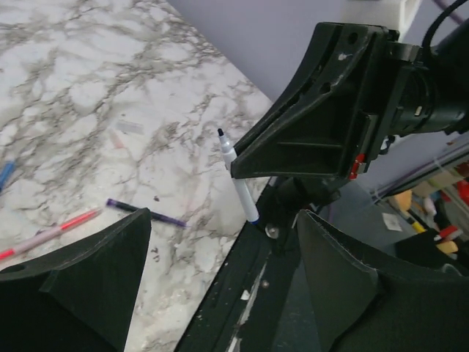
Q1. How far forward must the end effector still travel before its fingertips come level with the blue pen at (9, 168)?
[A] 0.061 metres
[B] 0.094 metres
[C] 0.225 metres
[D] 0.145 metres
A1. D

Q2. Is the blue pen at (9, 168) on the left or right of the gripper as seen in the photo?
[A] right
[B] left
A2. B

